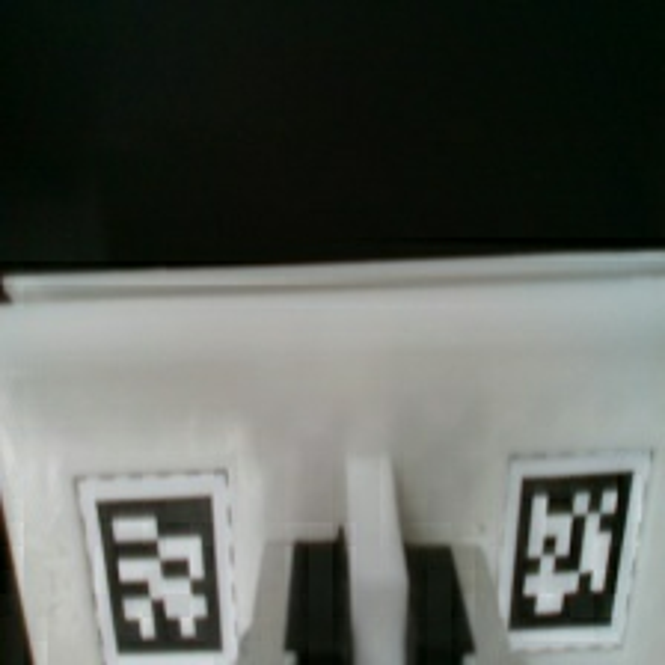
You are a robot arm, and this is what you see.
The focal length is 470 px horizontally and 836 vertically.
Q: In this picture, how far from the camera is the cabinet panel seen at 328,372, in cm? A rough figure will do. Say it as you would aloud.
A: Seven centimetres
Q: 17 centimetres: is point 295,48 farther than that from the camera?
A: No
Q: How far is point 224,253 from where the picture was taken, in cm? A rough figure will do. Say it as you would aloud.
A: Nine centimetres
